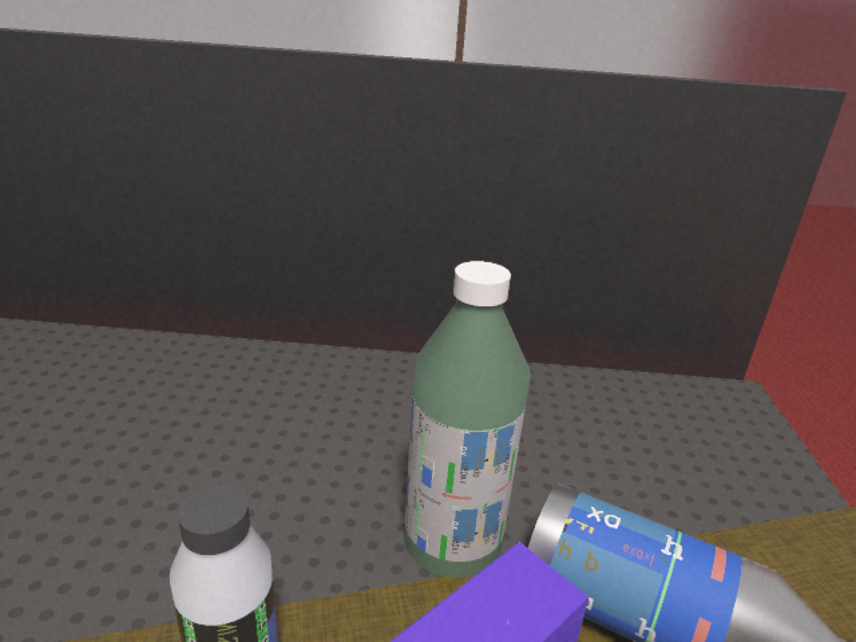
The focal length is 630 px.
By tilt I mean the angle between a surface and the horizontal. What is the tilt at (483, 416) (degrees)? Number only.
90
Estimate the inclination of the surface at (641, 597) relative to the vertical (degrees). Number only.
30
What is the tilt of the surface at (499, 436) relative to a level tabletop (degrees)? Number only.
90
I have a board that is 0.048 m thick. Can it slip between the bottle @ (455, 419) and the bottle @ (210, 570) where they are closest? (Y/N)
Y.
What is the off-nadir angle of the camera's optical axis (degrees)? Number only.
62
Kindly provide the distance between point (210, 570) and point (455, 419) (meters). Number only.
0.142
